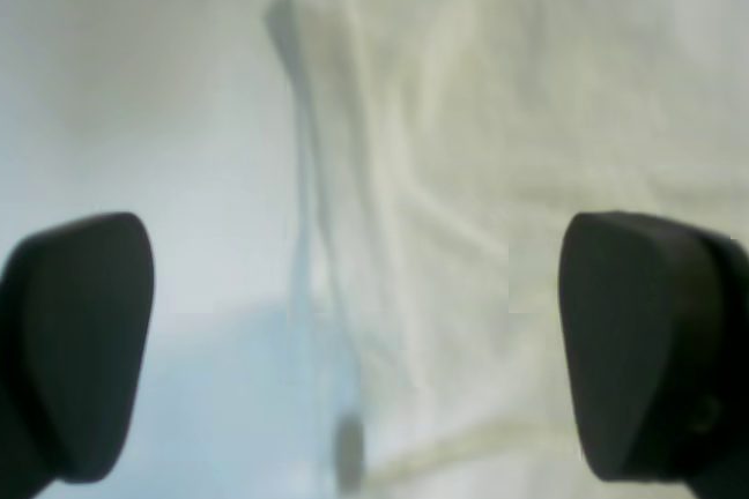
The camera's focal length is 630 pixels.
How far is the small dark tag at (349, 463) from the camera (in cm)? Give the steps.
True span ≈ 2.1 cm
Edge pixels: (349, 412), (349, 493)
Span in pixels = 493 − 412 = 81 px
Depth = focal length × true span ÷ span in pixels = 630 × 2.1 ÷ 81 = 16.3 cm
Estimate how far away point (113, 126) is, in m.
0.176
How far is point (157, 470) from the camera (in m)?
0.162
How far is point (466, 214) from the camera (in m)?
0.173
